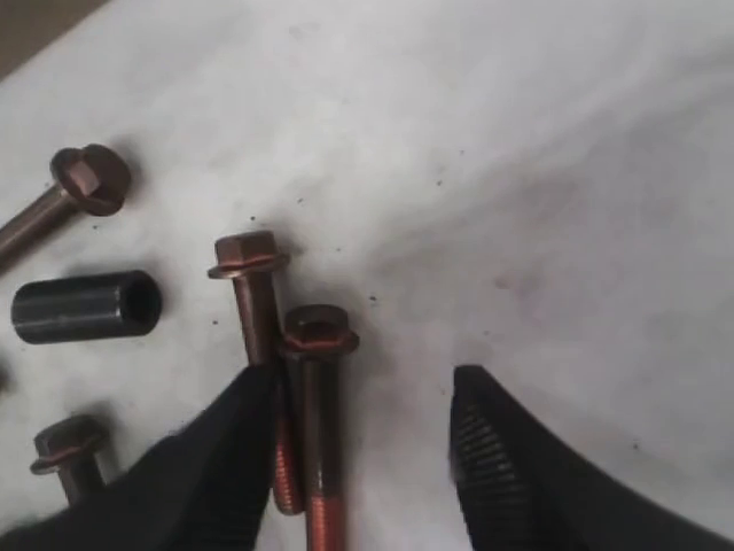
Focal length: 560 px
### What's the range from the camera to the spot at x=377, y=255 in cm? Reply in plain English.
In this image, the depth of the spot at x=377, y=255 is roughly 14.2 centimeters.

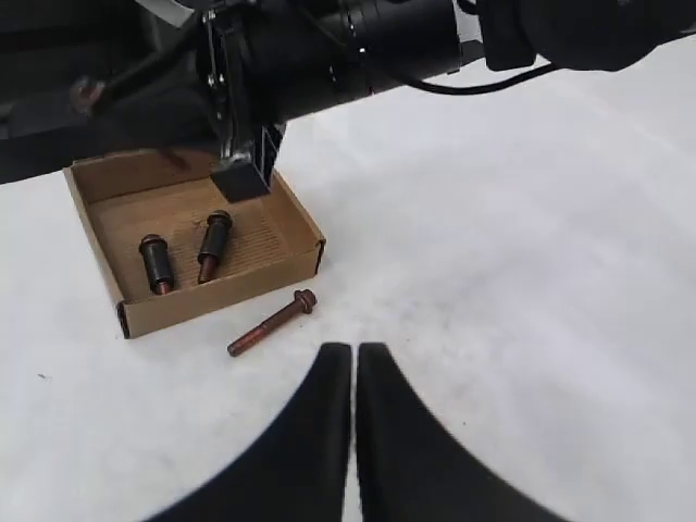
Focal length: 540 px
### What's the range from the camera to the spot at x=41, y=30 in cm? Reply in plain English.
In this image, the depth of the spot at x=41, y=30 is roughly 179.8 centimeters.

